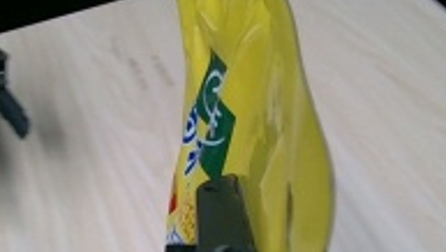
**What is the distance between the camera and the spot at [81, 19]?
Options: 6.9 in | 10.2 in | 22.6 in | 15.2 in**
22.6 in

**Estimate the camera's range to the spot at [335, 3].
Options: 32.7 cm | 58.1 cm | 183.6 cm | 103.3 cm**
58.1 cm

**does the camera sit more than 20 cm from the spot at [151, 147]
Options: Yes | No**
Yes

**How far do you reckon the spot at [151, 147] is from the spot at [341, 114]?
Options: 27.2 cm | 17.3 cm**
17.3 cm

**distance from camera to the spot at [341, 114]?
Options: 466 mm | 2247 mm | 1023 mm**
466 mm

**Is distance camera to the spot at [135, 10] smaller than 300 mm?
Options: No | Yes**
No

